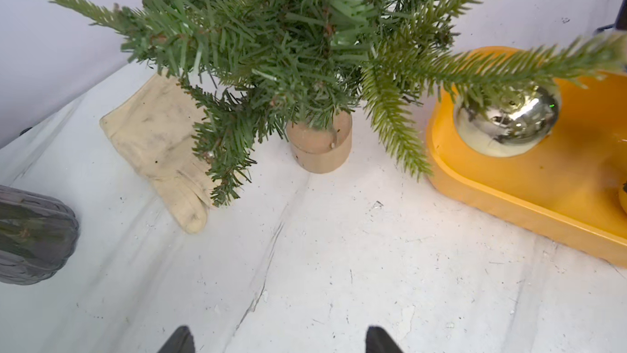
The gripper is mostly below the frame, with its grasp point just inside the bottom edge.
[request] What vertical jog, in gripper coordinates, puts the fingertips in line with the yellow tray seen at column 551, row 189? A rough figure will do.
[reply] The gripper should go 77 mm down.
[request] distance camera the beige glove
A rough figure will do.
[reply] Somewhere near 456 mm.
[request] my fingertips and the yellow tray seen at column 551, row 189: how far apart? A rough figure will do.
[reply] 366 mm, roughly.
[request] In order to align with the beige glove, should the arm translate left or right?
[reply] Easy: left.
